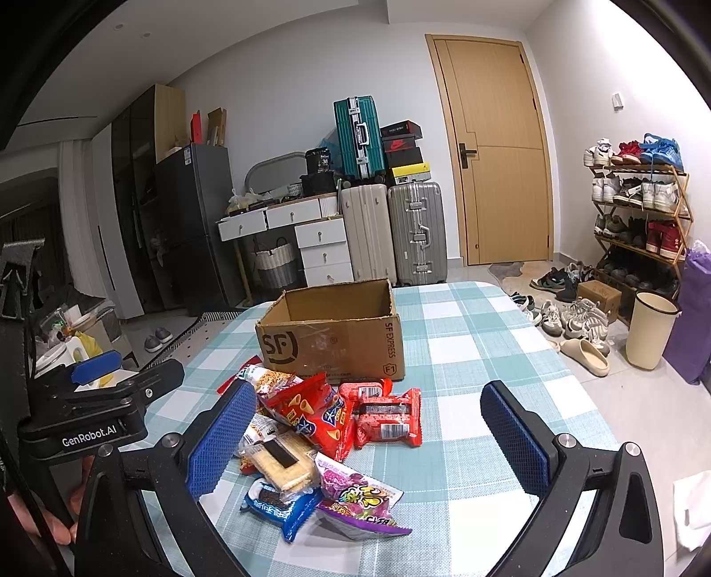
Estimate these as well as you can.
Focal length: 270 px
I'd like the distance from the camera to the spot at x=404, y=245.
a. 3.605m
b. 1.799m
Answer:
b
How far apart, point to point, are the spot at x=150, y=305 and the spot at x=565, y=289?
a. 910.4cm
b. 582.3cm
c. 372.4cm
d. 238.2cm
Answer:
c
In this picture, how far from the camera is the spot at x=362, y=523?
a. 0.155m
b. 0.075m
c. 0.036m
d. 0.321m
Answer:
a
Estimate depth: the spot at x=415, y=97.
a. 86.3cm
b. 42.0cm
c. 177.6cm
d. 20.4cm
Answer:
c
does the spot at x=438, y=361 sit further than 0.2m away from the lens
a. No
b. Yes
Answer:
b
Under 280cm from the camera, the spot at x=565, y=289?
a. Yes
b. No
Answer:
a
